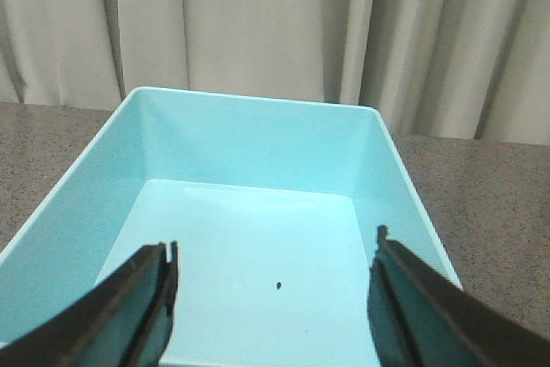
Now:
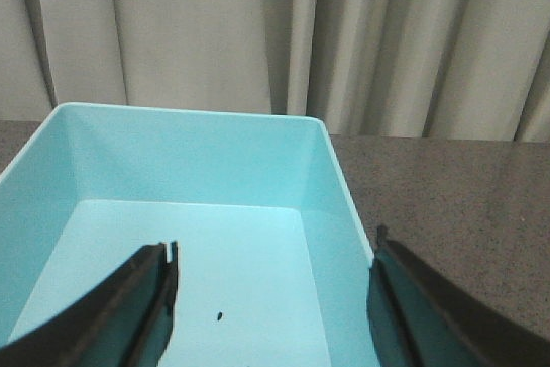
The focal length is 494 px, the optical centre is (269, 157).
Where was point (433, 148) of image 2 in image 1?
[485, 149]
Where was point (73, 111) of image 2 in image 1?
[146, 95]
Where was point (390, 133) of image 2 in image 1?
[441, 134]
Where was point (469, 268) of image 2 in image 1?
[521, 261]
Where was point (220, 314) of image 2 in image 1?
[279, 284]
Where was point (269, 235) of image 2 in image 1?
[323, 219]
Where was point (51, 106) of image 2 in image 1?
[120, 96]
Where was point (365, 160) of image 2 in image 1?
[416, 157]
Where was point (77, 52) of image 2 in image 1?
[147, 45]
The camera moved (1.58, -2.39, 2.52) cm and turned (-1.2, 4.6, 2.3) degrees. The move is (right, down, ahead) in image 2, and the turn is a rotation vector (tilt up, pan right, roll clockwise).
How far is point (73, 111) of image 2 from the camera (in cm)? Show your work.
In image 1: (146, 95)
Lens distortion: small
Corrected for the turn = (146, 95) rotated by (1.2, -4.6, -2.3) degrees = (100, 89)
Shift in x = 100 - 73 = 27 px
Pixels from centre = 100 - 269 = -169 px
Depth = (focal length * move right - pixels from centre * move ahead) / shift = (494 * 1.58 - (-169) * 2.52) / 27 = (780.52 - (-425.88)) / 27 = 1206.4 / 27 = 44.7 cm
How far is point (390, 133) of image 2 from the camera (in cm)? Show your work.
In image 1: (441, 134)
Lens distortion: small
Corrected for the turn = (441, 134) rotated by (1.2, -4.6, -2.3) degrees = (397, 118)
Shift in y = 118 - 133 = -15 px
Pixels from centre = 118 - 157 = -39 px
Depth = (focal length * move down - pixels from centre * move ahead) / shift = (494 * (-2.39) - (-39) * 2.52) / (-15) = (-1180.66 - (-98.28)) / (-15) = -1082.38 / (-15) = 72.2 cm
